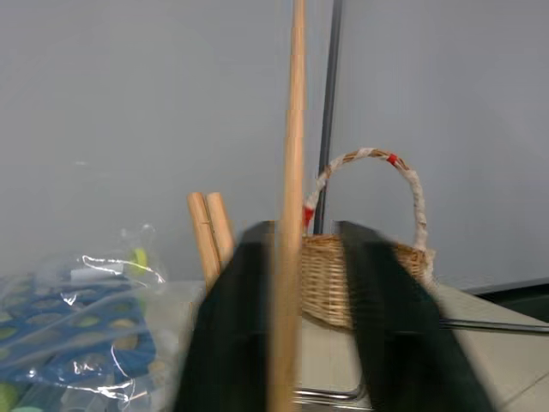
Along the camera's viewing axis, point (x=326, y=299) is 44.3 centimetres out.
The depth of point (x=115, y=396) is 23.6 centimetres.
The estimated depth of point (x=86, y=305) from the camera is 31.6 centimetres.
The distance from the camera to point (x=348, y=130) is 80.8 centimetres.
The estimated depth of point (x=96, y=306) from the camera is 31.5 centimetres.
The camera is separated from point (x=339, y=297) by 43.6 centimetres.
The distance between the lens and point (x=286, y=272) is 9.5 centimetres.
